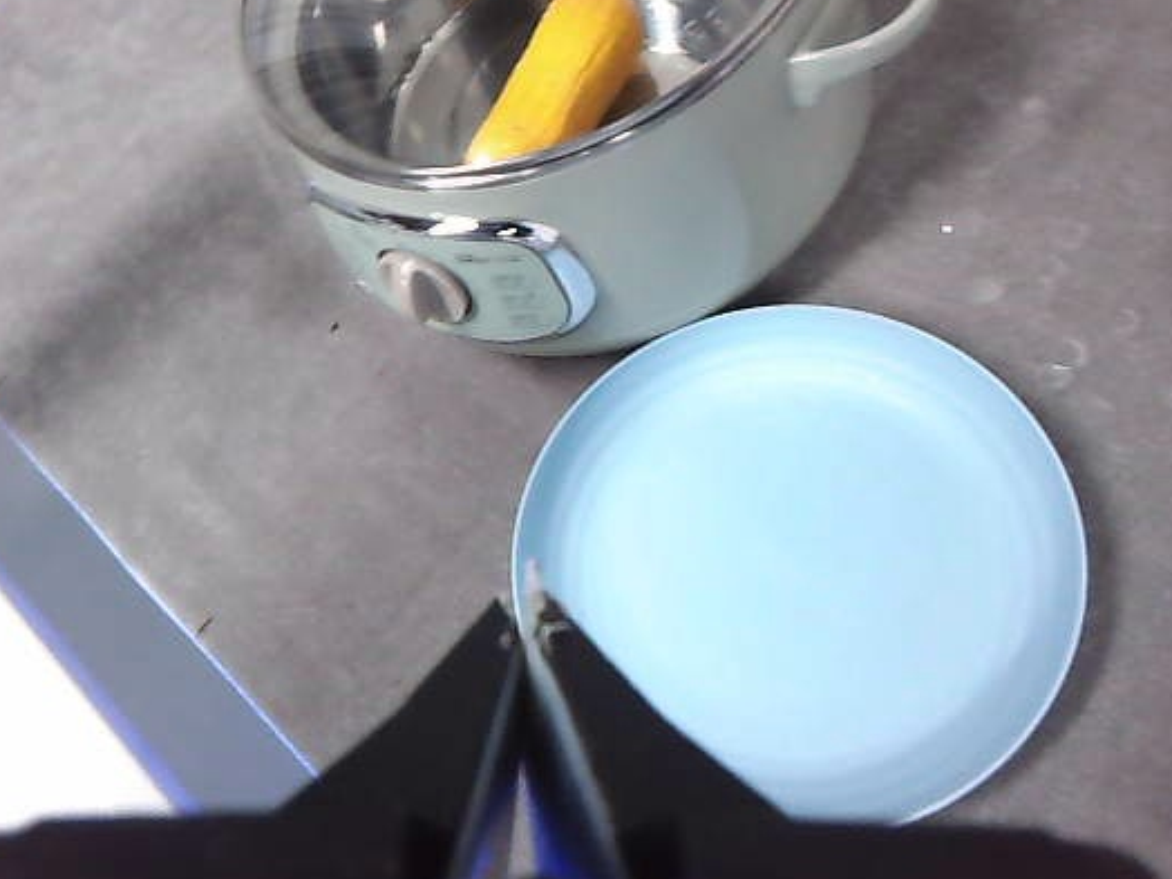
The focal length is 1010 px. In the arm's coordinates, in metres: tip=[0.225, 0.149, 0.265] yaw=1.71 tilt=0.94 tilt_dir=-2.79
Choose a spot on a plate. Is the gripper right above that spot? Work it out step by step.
Plate: at (799, 566)
Going straight down, the gripper lands at: (720, 871)
Offset right in the picture: about 0.040 m
Offset up in the picture: about 0.102 m
Picture right, in the arm's axes = (cos(yaw), sin(yaw)) = (cos(1.71), sin(1.71)) = (-0.139, 0.990)
Picture up, in the arm's axes = (-sin(yaw), cos(yaw)) = (-0.990, -0.139)
Move = offset right * picture right + offset up * picture up = 0.040 * (-0.139, 0.990) + 0.102 * (-0.990, -0.139) = (-0.107, 0.025) m
New position = tip + move = (0.225, 0.149) + (-0.107, 0.025) = (0.118, 0.174) m
Length of the move = sqrt((-0.107)^2 + 0.025^2) = 0.110 m
Lined up (within 0.02 m)? 0.110 >= 0.02, so no
